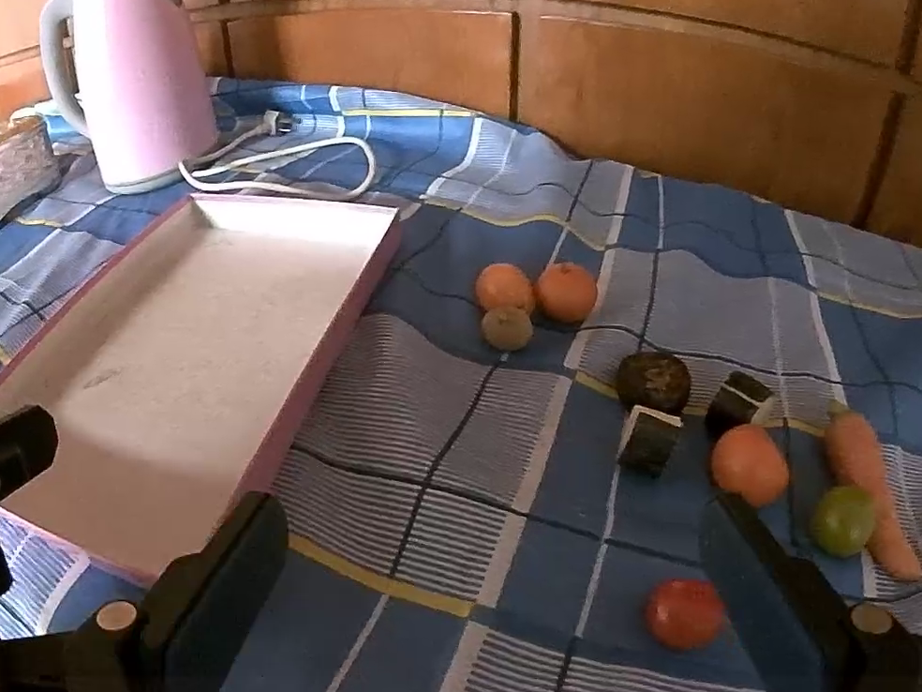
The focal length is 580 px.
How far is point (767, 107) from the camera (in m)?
0.494
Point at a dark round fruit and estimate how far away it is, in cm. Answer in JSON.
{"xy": [652, 380], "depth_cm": 29.6}
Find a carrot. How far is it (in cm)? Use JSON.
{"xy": [855, 456], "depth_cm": 25.1}
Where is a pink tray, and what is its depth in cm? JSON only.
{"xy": [178, 371], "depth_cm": 30.3}
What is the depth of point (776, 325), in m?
0.369
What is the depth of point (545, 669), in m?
0.190
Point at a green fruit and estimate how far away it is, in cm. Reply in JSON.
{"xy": [844, 515], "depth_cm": 22.0}
